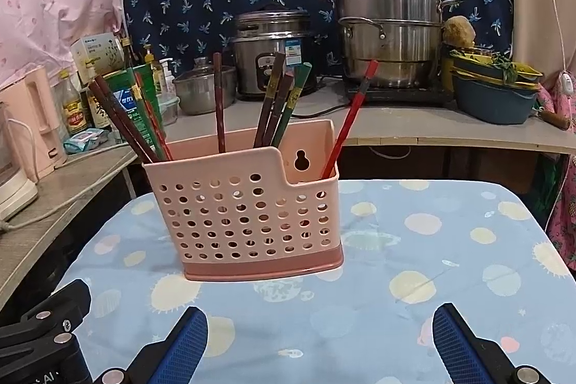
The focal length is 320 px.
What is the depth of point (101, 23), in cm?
79.6
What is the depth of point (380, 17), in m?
0.624
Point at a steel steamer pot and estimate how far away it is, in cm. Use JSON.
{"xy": [389, 7], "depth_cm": 60.3}
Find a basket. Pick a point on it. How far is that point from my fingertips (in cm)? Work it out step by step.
Where the fingertips would meet: at (323, 314), depth ≈ 12.9 cm
Basket: at (245, 213), depth ≈ 29.9 cm
Ahead = object depth - fingertip depth = 29.9 - 12.9 = 17.0 cm
Right of the fingertips ≈ -7.2 cm
Down from the fingertips ≈ -4.9 cm
Distance = sqrt(ahead^2 + right^2 + down^2) = sqrt(17.0^2 + (-7.2)^2 + (-4.9)^2) = 19.1 cm
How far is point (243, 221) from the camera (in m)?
0.306
